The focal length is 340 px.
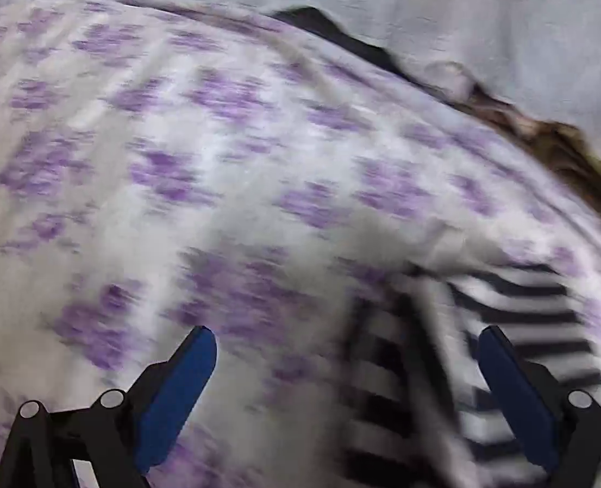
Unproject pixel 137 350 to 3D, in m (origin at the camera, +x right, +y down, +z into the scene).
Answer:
(-0.078, 0.049, 0.139)

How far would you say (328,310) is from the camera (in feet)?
0.640

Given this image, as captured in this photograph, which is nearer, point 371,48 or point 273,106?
point 273,106

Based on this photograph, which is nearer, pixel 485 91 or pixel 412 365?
pixel 412 365

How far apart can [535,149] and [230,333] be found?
0.572m

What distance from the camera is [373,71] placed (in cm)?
32.4

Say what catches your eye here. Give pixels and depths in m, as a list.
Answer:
- sheet [133, 187]: 0.178 m
- striped garment [388, 426]: 0.132 m

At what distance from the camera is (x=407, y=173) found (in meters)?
0.282

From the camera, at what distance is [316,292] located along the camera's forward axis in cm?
20.0

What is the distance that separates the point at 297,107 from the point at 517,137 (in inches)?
15.98

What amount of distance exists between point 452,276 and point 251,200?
0.136m

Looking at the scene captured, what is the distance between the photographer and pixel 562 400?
58 mm

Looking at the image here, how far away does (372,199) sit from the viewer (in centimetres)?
26.1

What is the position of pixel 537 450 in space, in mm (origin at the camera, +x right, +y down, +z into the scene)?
(57, 53, 55)

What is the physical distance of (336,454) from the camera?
5.69 inches

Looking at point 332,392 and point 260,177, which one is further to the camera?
point 260,177

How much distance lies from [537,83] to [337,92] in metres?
0.319

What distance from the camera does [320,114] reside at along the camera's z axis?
0.281 m
